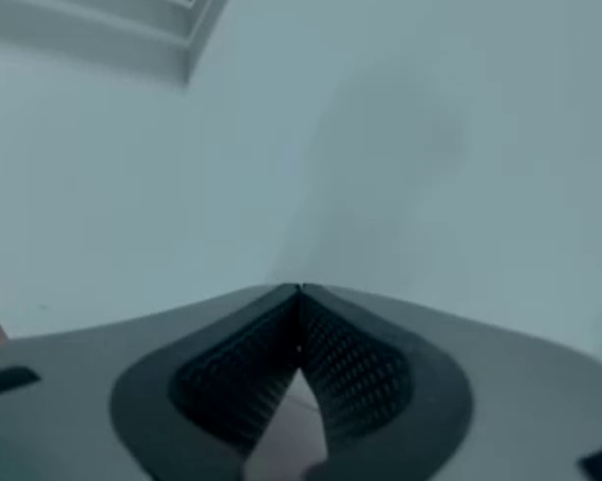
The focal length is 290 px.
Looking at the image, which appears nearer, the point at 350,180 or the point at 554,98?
the point at 554,98

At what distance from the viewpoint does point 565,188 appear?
0.23 m

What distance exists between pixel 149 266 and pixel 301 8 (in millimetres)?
628

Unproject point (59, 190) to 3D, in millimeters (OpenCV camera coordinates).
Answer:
(-486, -69, 497)

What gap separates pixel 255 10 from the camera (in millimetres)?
452

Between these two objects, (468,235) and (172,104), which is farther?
(172,104)

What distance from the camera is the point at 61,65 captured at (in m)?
0.44

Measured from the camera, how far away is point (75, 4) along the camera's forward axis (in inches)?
16.08

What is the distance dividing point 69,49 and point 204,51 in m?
0.31

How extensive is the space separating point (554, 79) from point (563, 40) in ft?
0.14

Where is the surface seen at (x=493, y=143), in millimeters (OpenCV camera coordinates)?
(204, -90, 266)

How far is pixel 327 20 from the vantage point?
0.36 metres

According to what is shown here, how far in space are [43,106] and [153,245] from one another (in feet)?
1.26

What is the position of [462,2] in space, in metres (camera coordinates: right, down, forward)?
(0.196, -0.262, 0.243)

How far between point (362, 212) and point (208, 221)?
0.34 m

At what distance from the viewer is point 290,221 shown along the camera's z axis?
17.90 inches

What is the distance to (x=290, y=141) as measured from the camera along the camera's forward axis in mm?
436

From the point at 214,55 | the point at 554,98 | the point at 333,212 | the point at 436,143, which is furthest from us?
the point at 214,55

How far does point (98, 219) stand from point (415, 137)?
61.9 centimetres

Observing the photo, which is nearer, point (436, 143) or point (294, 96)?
point (436, 143)

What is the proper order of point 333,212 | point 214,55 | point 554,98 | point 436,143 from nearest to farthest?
point 554,98 < point 436,143 < point 333,212 < point 214,55

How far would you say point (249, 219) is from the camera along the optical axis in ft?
1.68

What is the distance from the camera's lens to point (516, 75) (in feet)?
0.76
